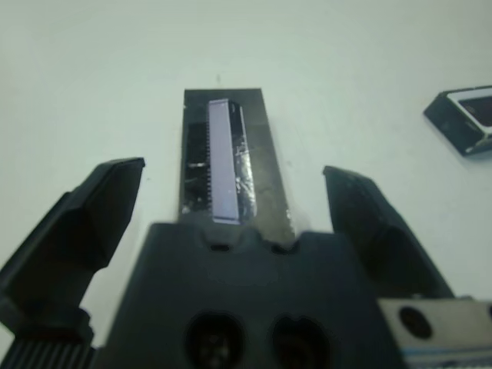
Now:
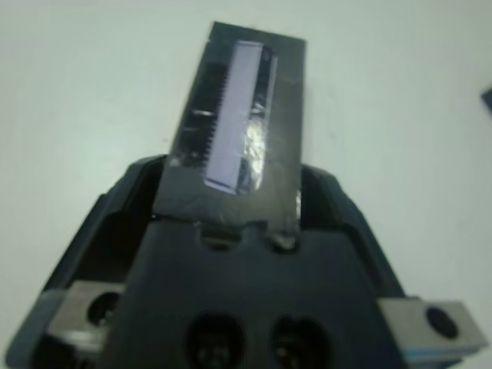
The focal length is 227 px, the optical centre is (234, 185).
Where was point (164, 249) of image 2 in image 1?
on the gripper
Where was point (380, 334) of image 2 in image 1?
on the gripper
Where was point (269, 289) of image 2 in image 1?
on the gripper
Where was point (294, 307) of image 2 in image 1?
on the gripper
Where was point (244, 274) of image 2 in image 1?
on the gripper
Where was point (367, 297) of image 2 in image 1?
on the gripper
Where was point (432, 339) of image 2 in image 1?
on the gripper
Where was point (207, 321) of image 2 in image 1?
on the gripper
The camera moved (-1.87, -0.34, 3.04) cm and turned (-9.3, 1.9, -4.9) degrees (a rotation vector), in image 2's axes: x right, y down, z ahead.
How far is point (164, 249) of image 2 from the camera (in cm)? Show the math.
Match in image 1: it moves with the camera, so can't triangulate
Depth ≈ 5.2 cm
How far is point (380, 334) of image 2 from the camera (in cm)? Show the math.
Match in image 1: it moves with the camera, so can't triangulate
Depth ≈ 4.1 cm
